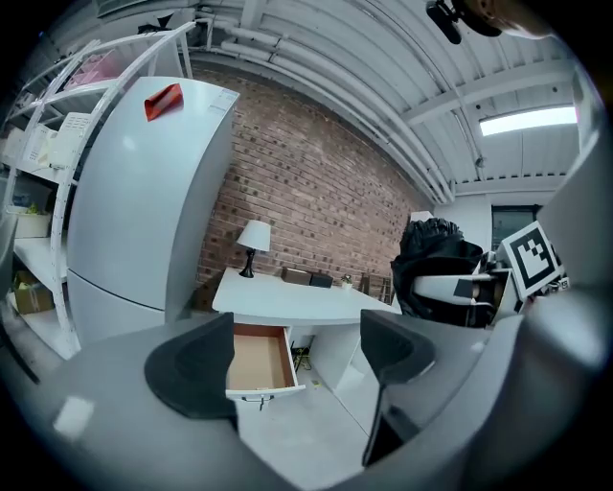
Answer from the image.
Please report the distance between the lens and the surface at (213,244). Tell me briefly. Its depth is about 915 mm.
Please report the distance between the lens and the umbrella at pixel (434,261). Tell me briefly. Its depth is about 125 mm.
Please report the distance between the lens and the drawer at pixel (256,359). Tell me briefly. Its depth is about 519 mm.
